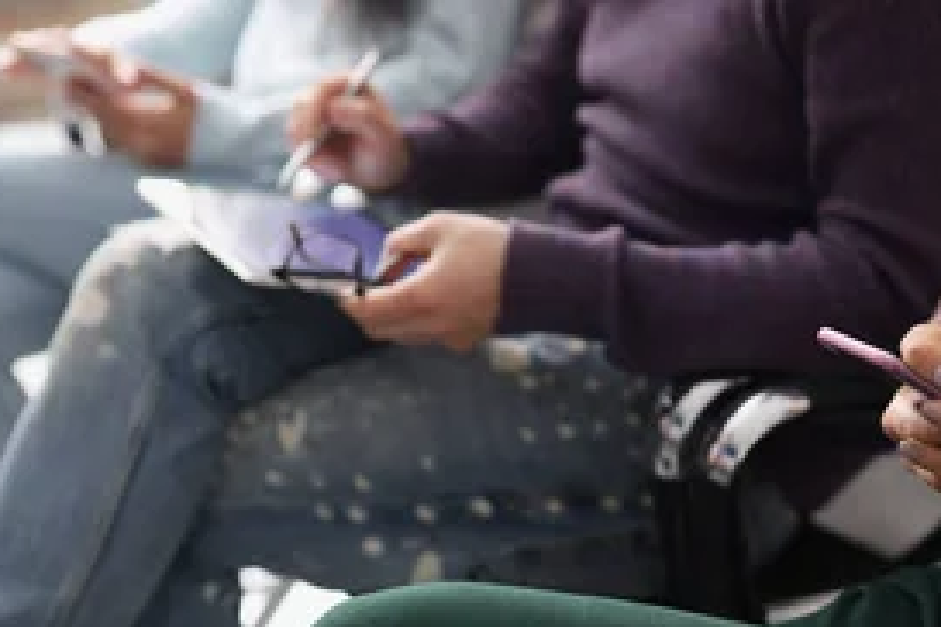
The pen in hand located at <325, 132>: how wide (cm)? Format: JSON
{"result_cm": 1}
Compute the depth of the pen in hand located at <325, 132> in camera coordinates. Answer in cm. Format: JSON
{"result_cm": 244}
